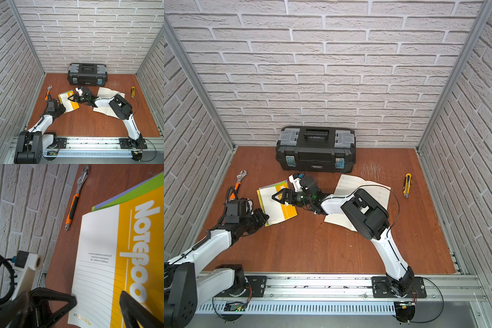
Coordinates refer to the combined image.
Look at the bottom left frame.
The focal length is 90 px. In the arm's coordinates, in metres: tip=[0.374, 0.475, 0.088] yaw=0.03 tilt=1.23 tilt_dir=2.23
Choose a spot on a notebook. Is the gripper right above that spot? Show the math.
Notebook: pixel (98, 234)
Where the gripper would land: (117, 294)
Error right in the image ≈ -0.022 m
Error up in the image ≈ 0.097 m
Image right, in the arm's axes = (cos(yaw), sin(yaw)) = (cos(0.03), sin(0.03)) = (1.000, 0.030)
Image up, in the arm's axes = (-sin(yaw), cos(yaw)) = (-0.030, 1.000)
Move = error right × image right + error up × image up = -0.022 × (1.000, 0.030) + 0.097 × (-0.030, 1.000) = (-0.025, 0.096) m
New position = tip + move = (0.374, 0.475) + (-0.025, 0.096) = (0.349, 0.571) m
Distance to move = √((-0.025)² + 0.096²) = 0.099 m
Lined up (within 0.02 m)? 0.099 ≥ 0.02, so no
